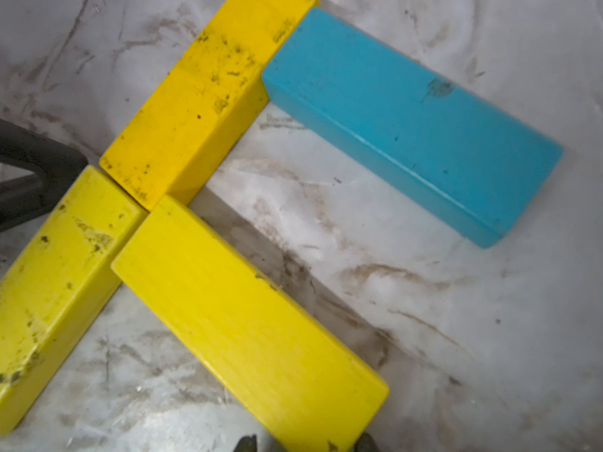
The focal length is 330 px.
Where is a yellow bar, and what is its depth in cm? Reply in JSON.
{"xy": [249, 330], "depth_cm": 9.5}
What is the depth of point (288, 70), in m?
0.109
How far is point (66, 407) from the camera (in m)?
0.117
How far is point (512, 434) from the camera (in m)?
0.091
